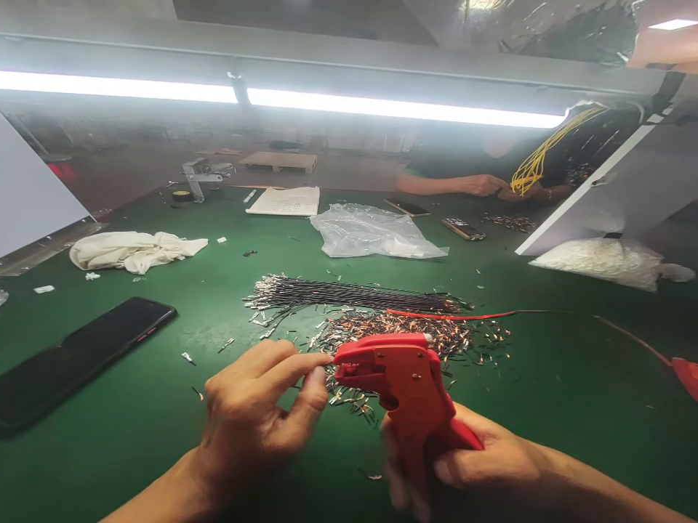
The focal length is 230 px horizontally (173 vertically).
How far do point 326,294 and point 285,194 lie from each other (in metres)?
0.54

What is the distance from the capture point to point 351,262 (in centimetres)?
46.0

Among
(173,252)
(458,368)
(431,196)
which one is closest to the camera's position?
(458,368)

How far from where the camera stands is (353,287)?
14.91 inches

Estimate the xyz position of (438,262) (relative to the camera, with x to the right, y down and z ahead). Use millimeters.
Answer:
(188, 1, 497)

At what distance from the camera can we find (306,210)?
633 millimetres

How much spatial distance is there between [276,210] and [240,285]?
342 millimetres

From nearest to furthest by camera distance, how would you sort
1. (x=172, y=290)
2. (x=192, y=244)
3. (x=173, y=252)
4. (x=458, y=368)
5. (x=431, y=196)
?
(x=458, y=368) < (x=172, y=290) < (x=173, y=252) < (x=192, y=244) < (x=431, y=196)

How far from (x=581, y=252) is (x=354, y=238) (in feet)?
1.45

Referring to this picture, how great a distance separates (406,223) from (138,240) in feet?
1.87

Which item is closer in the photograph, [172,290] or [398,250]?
[172,290]

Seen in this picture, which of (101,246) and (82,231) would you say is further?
(82,231)

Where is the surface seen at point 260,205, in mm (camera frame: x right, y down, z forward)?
(-248, -209, 631)

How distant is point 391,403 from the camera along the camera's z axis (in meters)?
0.16

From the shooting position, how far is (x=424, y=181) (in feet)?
2.67

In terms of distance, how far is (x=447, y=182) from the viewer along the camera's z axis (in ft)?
2.53

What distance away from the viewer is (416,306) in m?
0.36

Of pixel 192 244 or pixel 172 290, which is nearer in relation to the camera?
pixel 172 290

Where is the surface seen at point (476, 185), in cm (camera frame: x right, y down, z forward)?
(39.4, -31.5, 73.4)

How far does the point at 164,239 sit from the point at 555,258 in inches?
30.34

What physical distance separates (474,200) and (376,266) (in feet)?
2.07

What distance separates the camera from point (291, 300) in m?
0.35

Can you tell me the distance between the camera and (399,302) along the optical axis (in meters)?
0.36
